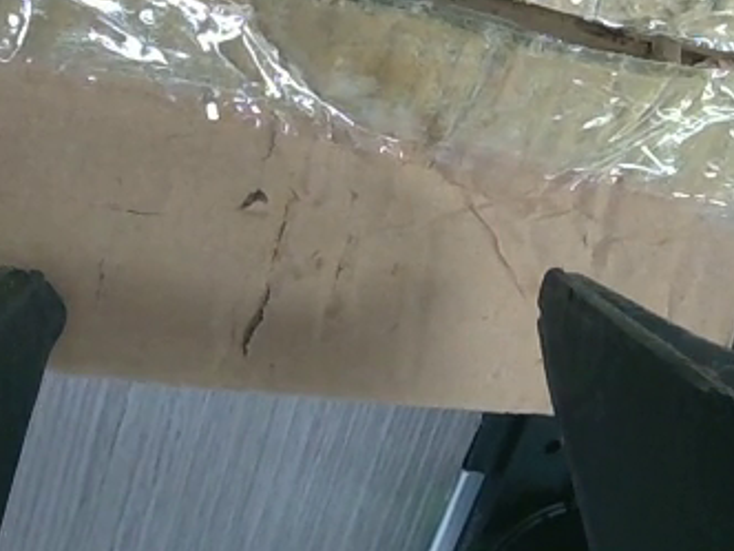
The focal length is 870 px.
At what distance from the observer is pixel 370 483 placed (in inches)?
12.86

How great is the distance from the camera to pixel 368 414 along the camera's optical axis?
0.313 m

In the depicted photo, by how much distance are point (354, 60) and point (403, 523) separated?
0.246 meters

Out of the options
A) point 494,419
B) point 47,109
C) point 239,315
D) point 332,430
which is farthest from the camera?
point 494,419

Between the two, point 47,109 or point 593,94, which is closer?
point 47,109

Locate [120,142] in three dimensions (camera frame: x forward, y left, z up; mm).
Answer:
(126, 37, 20)

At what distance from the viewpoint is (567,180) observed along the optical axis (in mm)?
150

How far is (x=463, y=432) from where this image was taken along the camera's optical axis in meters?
0.331

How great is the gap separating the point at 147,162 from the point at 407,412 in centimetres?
21.0

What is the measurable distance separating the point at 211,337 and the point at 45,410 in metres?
0.151

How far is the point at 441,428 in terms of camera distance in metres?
0.327

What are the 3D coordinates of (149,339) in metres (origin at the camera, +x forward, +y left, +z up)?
(0.142, 0.036, -0.010)

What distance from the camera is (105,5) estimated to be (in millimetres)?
116

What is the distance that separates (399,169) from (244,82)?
0.030 metres

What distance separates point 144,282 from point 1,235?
0.023 m

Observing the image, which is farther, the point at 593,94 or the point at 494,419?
the point at 494,419

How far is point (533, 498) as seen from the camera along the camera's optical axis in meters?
0.343

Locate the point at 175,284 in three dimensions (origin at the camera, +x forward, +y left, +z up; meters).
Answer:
(0.138, 0.031, -0.001)

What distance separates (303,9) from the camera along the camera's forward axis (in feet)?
0.411

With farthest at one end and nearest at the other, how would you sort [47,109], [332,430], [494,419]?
[494,419], [332,430], [47,109]

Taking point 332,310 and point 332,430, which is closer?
point 332,310

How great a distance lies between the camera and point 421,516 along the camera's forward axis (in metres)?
0.342

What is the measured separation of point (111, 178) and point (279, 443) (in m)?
0.192
